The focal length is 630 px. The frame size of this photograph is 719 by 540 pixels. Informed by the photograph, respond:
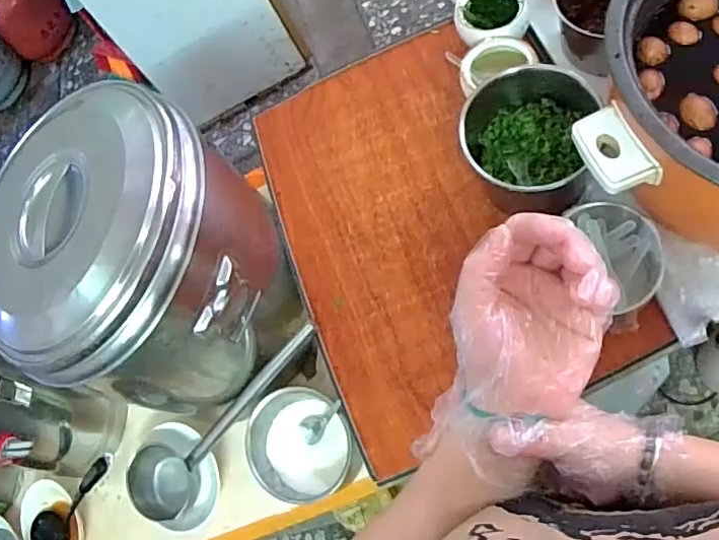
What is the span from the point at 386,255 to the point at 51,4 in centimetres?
218.2

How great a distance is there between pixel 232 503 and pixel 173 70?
128.2 cm

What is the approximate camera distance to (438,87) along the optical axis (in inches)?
35.35

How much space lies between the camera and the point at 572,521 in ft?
1.030

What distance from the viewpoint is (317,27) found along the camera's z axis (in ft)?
6.498

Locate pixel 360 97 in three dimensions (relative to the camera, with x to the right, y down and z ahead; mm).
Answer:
(-6, -261, 937)

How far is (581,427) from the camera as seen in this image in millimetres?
333

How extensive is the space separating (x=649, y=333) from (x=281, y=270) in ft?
1.654

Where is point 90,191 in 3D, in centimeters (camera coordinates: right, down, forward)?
(-31.6, -8.2, 66.8)

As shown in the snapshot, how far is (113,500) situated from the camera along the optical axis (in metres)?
1.021

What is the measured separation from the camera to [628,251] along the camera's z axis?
0.673 m

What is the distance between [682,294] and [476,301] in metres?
0.432

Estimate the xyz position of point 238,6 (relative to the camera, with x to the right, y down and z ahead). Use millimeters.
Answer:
(-376, -707, 1613)

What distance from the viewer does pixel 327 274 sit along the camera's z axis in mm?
855

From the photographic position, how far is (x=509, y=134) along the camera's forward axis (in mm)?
793

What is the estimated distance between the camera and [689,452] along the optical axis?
1.084 feet

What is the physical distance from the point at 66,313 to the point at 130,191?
15.7cm
